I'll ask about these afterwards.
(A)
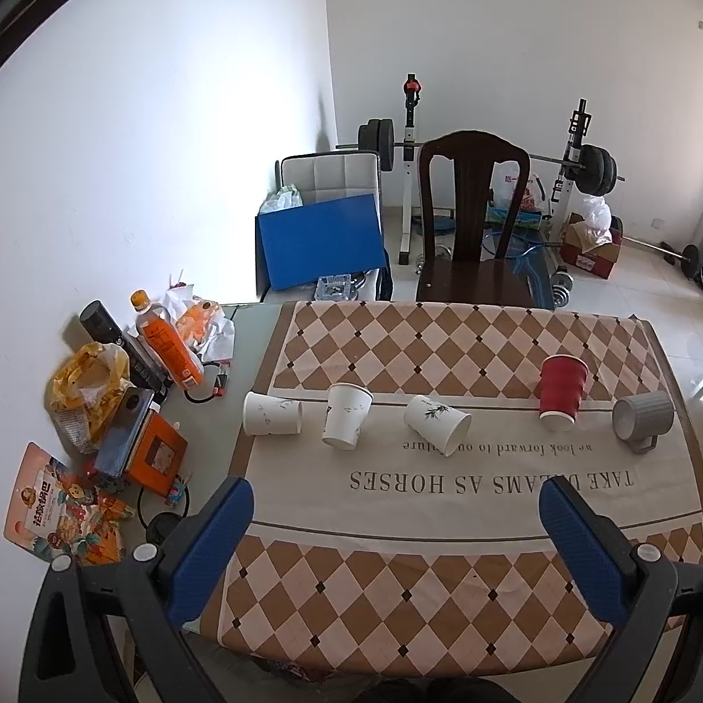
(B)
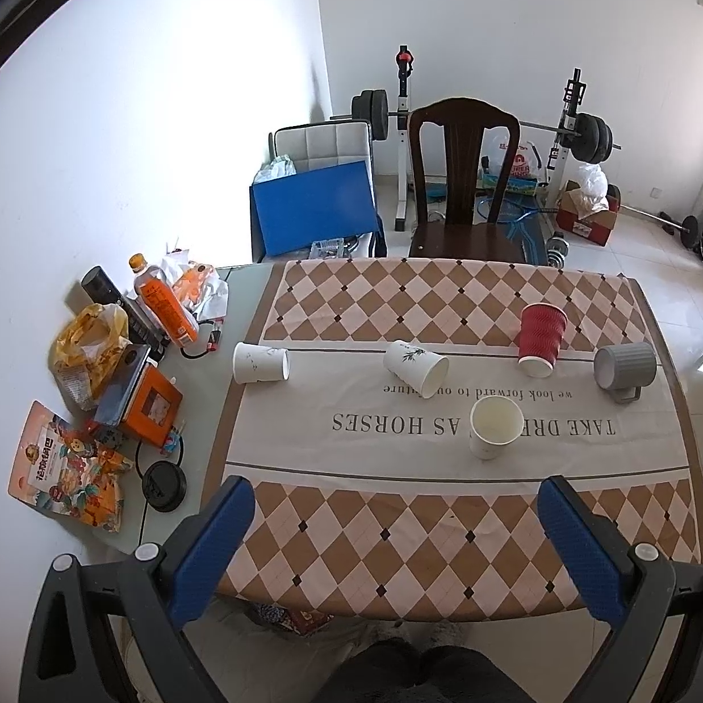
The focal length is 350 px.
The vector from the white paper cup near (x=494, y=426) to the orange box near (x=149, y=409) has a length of 583 millimetres.
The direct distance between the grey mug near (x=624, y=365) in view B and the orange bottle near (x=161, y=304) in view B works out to 866 millimetres.
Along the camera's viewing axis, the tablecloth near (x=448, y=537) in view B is 469 millimetres out.
